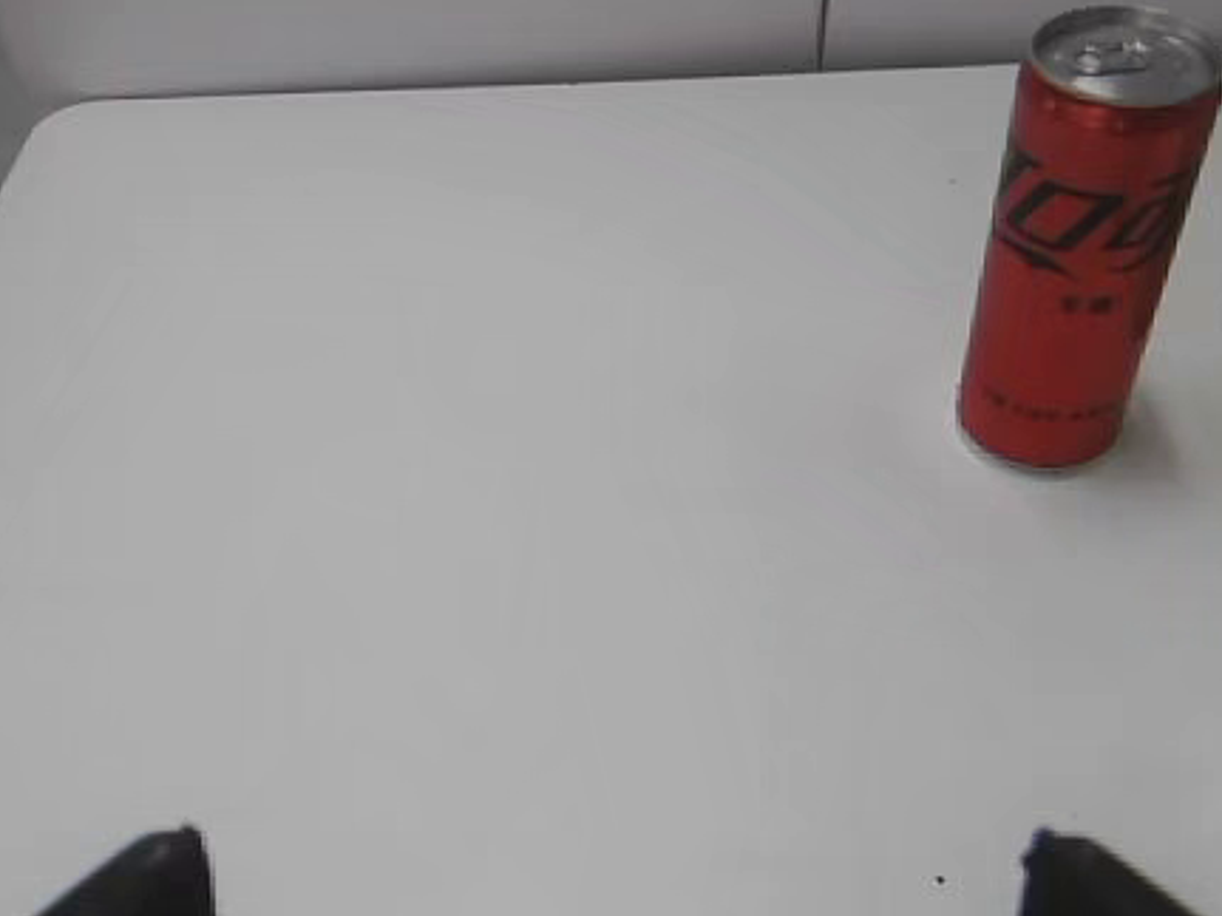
Check whether the width of the can at x=1118, y=95 is under 4 cm. Reply YES or NO.
Answer:
NO
How far does the can at x=1118, y=95 extend at its longest, in centimetres?
Answer:
About 14.6 cm.
In this picture, how far from the camera is the can at x=1118, y=95, in centimetres?
Answer:
About 40.7 cm.
